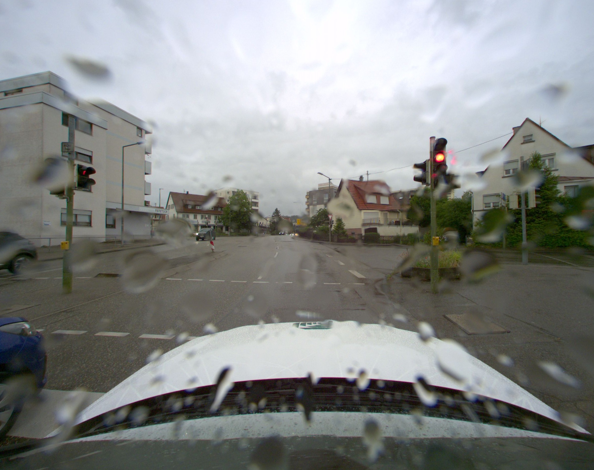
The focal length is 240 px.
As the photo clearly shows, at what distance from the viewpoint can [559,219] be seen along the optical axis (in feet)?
54.6

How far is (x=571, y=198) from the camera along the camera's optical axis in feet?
53.9

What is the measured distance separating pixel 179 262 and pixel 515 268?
12599mm

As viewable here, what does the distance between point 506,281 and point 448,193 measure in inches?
1505

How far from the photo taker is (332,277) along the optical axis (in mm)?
7846

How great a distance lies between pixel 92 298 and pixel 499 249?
2398 cm

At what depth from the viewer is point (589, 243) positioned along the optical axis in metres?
15.6

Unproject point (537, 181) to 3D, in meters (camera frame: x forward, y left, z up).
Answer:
(17.52, -18.39, 4.06)

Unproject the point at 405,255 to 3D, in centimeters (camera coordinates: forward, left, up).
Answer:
(754, -346, -64)

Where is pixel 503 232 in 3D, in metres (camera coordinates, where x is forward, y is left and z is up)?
(18.83, -16.84, 0.18)

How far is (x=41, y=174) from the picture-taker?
21001 millimetres

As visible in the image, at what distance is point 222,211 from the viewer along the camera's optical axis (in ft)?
241

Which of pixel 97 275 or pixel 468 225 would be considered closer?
pixel 97 275

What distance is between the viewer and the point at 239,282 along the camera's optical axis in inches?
287

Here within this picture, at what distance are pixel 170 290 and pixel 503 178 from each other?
2730 centimetres

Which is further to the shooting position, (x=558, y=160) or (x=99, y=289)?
(x=558, y=160)

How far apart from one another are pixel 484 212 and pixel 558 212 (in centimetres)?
560

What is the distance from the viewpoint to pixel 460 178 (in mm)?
5002

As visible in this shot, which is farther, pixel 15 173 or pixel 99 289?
pixel 15 173

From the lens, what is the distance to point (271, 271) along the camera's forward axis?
917 centimetres

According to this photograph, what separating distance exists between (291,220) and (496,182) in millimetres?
45720

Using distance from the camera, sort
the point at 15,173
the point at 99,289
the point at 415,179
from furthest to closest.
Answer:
the point at 15,173, the point at 99,289, the point at 415,179

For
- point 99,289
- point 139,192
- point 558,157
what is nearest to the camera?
point 99,289
